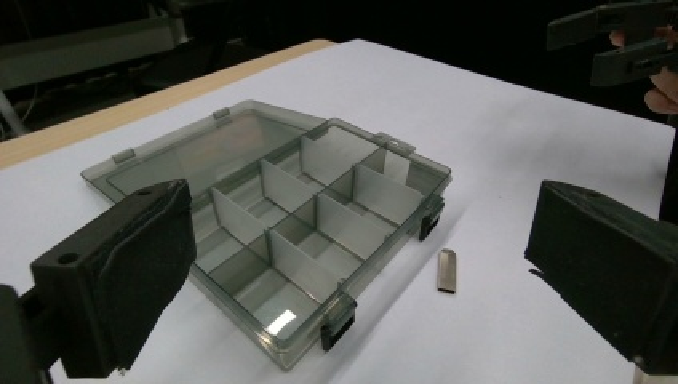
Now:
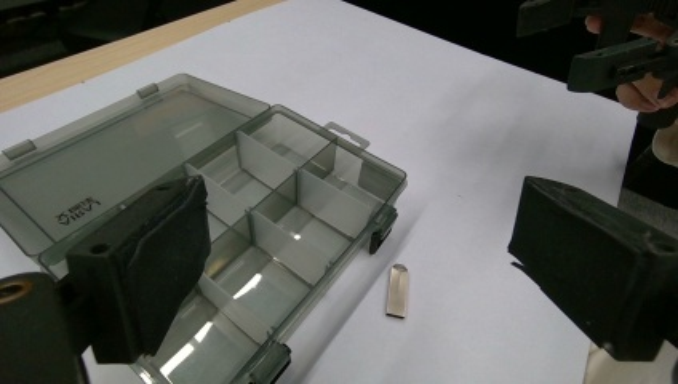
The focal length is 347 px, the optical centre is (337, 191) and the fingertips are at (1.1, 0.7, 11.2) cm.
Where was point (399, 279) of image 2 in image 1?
[448, 260]
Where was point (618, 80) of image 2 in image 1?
[636, 75]
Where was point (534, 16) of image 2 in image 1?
[562, 32]
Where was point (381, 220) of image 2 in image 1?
[430, 206]
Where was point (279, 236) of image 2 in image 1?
[344, 216]
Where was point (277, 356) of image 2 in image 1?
[346, 305]
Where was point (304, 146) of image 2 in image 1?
[357, 151]
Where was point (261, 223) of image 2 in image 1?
[327, 205]
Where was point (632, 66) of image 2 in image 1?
[647, 60]
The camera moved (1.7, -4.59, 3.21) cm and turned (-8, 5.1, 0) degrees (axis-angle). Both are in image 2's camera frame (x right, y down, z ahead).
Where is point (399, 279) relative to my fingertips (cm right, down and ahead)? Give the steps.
Match in image 1: (448, 260)
Lens distortion: small
Without the rotation = (448, 260) rotated by (8, -5.1, 0) degrees = (413, 210)
Parallax in y = 210 − 279 = -69 px
Pixels from centre = 210 − 191 = 19 px
Depth = (focal length × move down − pixels from centre × move ahead) ÷ parallax = (347 × (-4.59) − 19 × 3.21) ÷ (-69) = (-1592.73 − 60.99) ÷ (-69) = -1653.72 ÷ (-69) = 24.0 cm
Right of the camera = (x − centre x) × depth ÷ focal length = (399 − 337) × 24.0 ÷ 347 = 4.3 cm
Down from the camera = (y − centre y) × depth ÷ focal length = (279 − 191) × 24.0 ÷ 347 = 6.1 cm
Offset = (right, down, depth) − fingertips = (4.3, 6.1, 24.0) − (1.1, 0.7, 11.2) = (3.2, 5.4, 12.8) cm
Is that point where the fingertips would close? no
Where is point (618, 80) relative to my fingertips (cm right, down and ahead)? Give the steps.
Match in image 1: (636, 75)
Lens distortion: small
Without the rotation = (636, 75) rotated by (8, -5.1, 0) degrees = (601, 29)
Parallax in y = 29 − 80 = -51 px
Pixels from centre = 29 − 191 = -162 px
Depth = (focal length × move down − pixels from centre × move ahead) ÷ parallax = (347 × (-4.59) − (-162) × 3.21) ÷ (-51) = (-1592.73 − (-520.02)) ÷ (-51) = -1072.71 ÷ (-51) = 21.0 cm
Right of the camera ≈ 17.2 cm
Down from the camera ≈ -6.8 cm
Offset = (right, down, depth) − fingertips = (17.2, -6.8, 21.0) − (1.1, 0.7, 11.2) = (16.1, -7.5, 9.8) cm
Is that point where the fingertips would close? no
